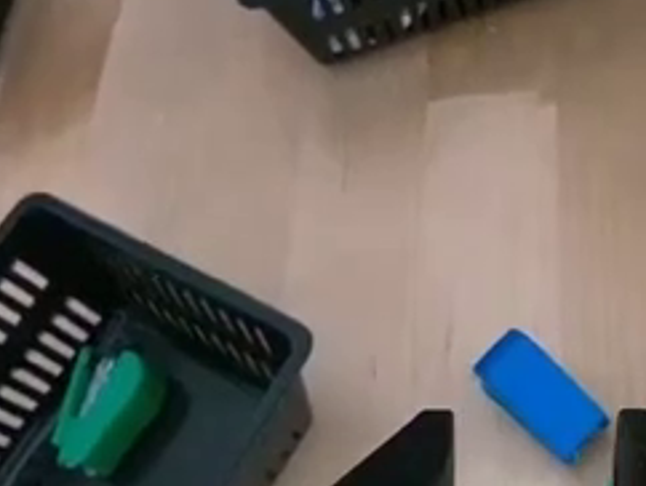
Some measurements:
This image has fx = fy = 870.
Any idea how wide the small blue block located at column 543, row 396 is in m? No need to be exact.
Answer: 0.02 m
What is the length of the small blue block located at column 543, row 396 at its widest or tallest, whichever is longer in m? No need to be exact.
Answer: 0.04 m
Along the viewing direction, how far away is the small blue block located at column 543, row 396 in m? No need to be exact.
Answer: 0.24 m
